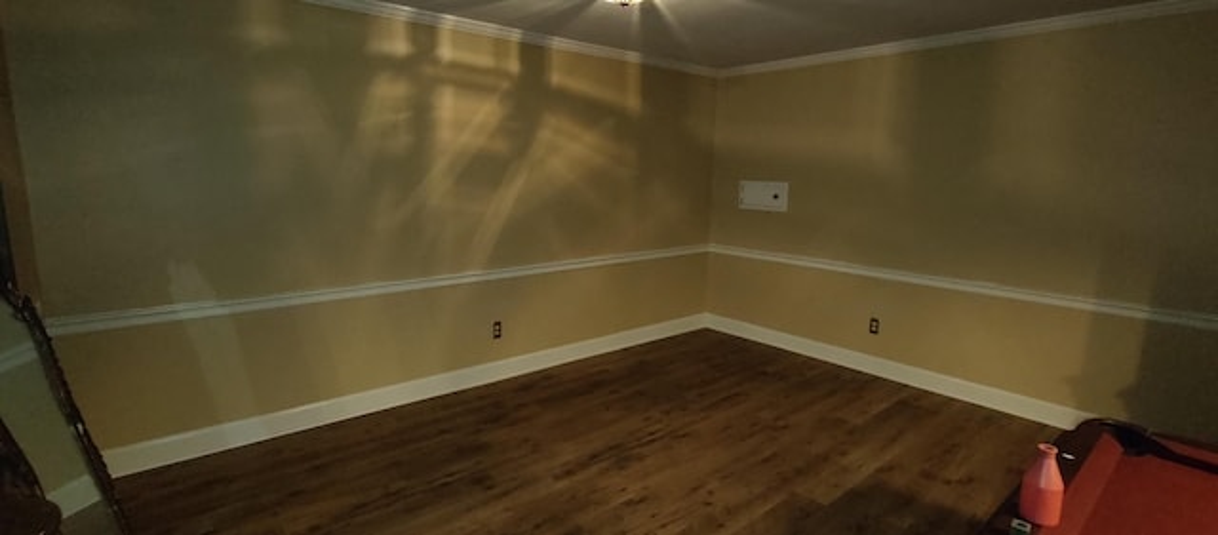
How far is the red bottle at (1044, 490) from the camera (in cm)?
124.6
